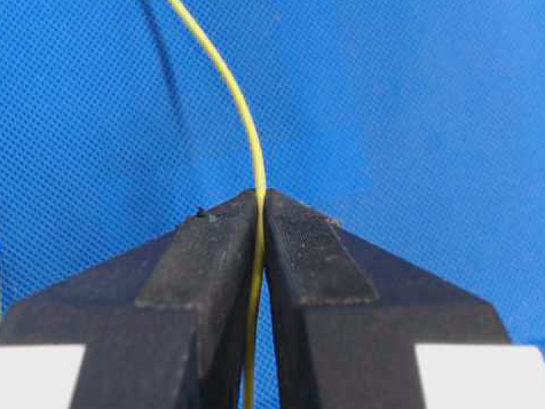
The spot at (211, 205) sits 20.1 centimeters from the camera.
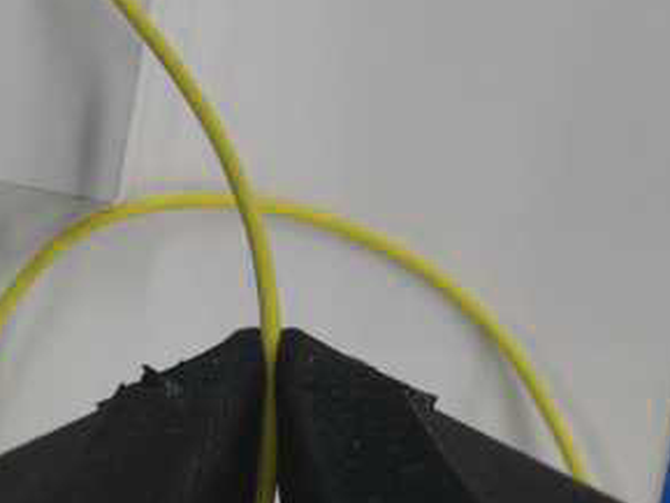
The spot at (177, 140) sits 21.8 centimeters from the camera.
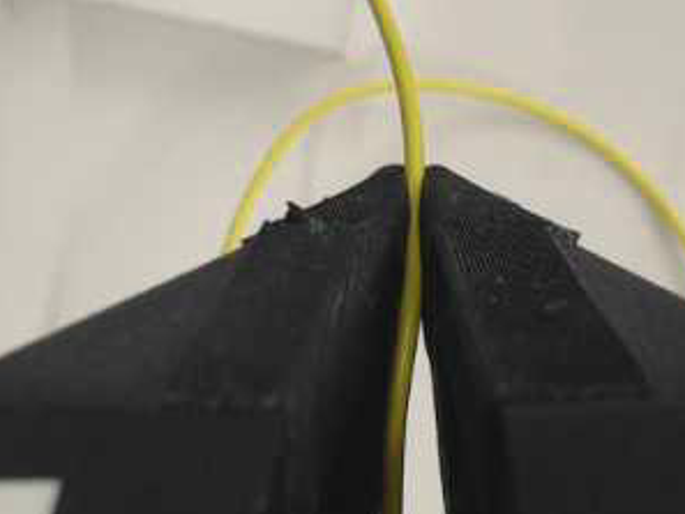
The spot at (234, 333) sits 9.2 centimeters from the camera.
